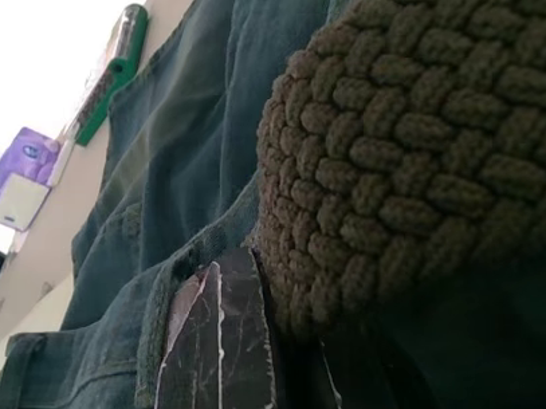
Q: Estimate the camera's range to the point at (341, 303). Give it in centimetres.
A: 6.5 centimetres
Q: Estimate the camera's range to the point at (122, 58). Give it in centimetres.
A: 54.0 centimetres
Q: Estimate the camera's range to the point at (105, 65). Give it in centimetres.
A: 56.2 centimetres
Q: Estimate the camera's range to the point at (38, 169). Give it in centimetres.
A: 71.8 centimetres
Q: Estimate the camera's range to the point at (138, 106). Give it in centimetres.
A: 44.9 centimetres
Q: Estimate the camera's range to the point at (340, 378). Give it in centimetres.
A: 6.2 centimetres
